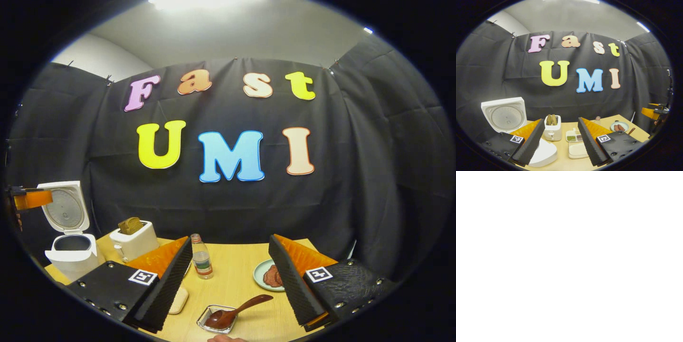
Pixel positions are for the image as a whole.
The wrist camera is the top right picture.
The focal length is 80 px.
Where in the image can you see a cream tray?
[577,149]

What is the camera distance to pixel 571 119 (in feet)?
3.05

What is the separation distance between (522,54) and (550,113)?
3.256 ft

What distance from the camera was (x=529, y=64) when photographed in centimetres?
82.4

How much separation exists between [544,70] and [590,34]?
3.123 feet

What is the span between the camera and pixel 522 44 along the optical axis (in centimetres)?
79.2

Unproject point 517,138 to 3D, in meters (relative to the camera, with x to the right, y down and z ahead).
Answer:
(-0.060, 0.073, 0.053)

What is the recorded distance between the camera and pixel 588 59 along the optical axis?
0.92m

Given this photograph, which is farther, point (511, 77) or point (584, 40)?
point (584, 40)

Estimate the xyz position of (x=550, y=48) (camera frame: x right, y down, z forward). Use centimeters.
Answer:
(-22.9, -55.6, 86.2)

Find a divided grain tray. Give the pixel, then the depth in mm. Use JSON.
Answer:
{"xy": [575, 136], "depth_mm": 526}

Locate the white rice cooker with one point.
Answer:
(544, 154)

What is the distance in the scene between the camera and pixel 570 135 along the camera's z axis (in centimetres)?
53.8

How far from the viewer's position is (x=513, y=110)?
1.032 feet

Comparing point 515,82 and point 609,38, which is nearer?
point 515,82

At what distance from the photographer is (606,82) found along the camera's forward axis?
3.144ft

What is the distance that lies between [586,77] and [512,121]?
0.90 m

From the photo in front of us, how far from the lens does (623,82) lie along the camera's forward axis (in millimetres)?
997

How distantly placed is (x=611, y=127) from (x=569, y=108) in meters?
0.59
